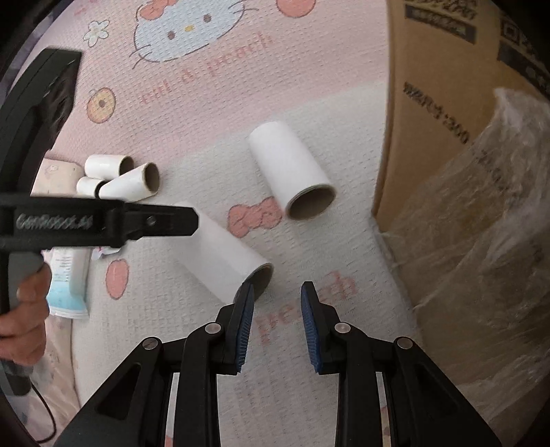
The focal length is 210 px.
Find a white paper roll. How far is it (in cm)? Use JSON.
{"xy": [300, 186], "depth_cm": 15.3}
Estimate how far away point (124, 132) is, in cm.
25.5
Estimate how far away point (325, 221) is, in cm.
18.0
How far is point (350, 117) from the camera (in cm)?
23.0
